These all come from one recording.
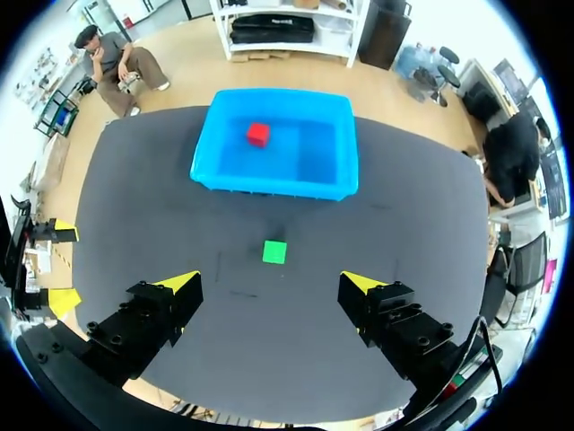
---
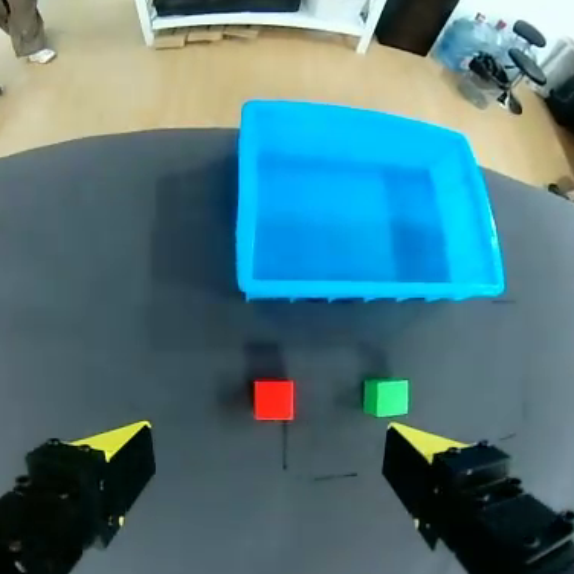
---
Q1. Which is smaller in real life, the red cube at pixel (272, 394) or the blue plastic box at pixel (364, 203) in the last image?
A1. The red cube.

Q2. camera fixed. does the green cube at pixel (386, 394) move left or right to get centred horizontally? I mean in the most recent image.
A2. Left.

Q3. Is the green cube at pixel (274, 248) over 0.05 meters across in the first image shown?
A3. No.

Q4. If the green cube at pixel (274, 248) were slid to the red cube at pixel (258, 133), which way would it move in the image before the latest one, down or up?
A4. Up.

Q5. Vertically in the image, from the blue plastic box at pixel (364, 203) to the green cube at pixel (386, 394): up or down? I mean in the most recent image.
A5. Down.

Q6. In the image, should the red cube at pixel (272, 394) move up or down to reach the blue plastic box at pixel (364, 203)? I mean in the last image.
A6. Up.

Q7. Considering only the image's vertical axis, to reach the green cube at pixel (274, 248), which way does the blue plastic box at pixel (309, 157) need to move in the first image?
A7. Down.

